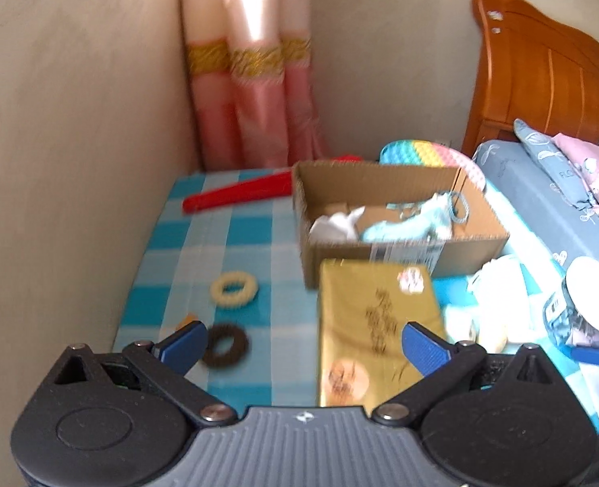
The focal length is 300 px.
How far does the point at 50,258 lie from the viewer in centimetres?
17.5

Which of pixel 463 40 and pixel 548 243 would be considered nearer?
pixel 548 243

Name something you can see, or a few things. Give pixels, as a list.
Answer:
- cream hair ring [234, 291]
- dark hair ring [225, 345]

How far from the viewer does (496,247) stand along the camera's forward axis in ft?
0.90

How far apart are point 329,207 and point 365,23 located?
0.88m

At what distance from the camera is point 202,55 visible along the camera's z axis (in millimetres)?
456

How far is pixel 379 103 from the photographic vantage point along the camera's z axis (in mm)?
1045

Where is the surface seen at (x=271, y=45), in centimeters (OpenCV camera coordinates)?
(-4.5, -31.0, 39.5)

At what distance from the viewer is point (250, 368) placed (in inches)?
9.43

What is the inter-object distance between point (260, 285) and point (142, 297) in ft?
0.44

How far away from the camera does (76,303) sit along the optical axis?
0.20m

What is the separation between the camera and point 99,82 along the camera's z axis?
8.82 inches

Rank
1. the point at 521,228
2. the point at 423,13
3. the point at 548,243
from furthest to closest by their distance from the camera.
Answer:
the point at 423,13 → the point at 548,243 → the point at 521,228

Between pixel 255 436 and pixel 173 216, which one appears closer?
pixel 255 436

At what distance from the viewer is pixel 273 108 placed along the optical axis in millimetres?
481

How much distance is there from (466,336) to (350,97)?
1030 millimetres

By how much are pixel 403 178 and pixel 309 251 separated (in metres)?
0.19

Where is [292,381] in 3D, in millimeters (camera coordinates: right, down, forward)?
(-6, 114, 231)
